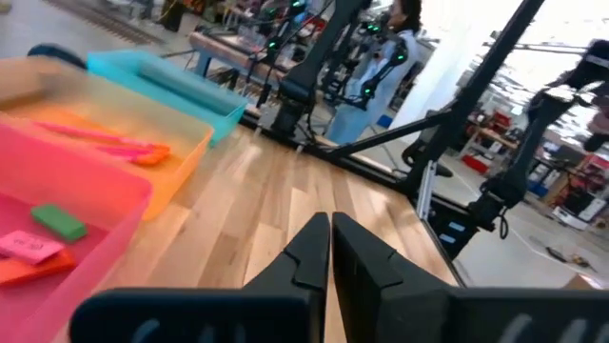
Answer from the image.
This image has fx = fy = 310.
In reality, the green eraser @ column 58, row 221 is 2.1 cm wide.
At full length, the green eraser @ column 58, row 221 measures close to 5.1 cm.
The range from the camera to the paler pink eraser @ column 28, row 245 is 24.4 cm.
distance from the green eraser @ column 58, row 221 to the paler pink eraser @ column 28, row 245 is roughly 4.2 cm
